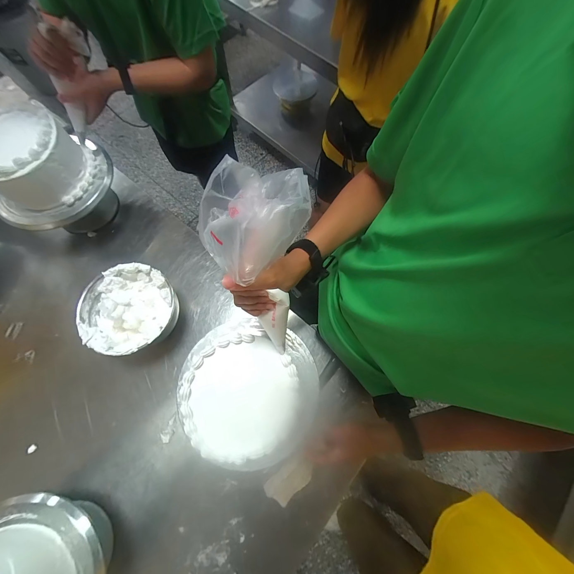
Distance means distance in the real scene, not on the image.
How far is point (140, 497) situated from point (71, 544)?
153 millimetres

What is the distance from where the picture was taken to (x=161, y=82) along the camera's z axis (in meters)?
0.646

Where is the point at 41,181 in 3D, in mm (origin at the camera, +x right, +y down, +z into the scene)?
(-523, -225, 532)

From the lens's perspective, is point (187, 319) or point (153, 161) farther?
point (153, 161)

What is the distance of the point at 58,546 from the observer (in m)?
0.410

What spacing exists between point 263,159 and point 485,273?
5.833ft

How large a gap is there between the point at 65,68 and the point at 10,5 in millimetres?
1572

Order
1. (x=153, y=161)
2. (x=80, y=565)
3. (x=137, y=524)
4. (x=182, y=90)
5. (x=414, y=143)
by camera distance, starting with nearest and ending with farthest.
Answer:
(x=414, y=143)
(x=80, y=565)
(x=137, y=524)
(x=182, y=90)
(x=153, y=161)

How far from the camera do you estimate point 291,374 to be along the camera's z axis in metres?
0.425

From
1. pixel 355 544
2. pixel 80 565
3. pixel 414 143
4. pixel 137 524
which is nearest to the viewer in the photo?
pixel 414 143

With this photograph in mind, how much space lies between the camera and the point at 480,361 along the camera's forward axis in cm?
27.0

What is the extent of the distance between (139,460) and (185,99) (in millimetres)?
969

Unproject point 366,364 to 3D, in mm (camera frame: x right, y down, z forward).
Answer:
(152, 148, 478)

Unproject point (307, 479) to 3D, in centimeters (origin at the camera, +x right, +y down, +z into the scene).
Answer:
(4.6, 42.6, 55.2)

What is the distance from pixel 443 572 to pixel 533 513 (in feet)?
0.831

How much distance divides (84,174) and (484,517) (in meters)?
1.171

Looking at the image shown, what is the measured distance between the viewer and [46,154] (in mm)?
513

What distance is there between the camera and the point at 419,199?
0.291m

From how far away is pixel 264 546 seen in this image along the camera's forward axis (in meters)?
0.522

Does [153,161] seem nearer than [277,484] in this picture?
No

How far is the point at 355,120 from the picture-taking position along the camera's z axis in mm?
757

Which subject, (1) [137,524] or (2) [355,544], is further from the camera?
(2) [355,544]

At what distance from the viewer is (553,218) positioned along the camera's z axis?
178 mm
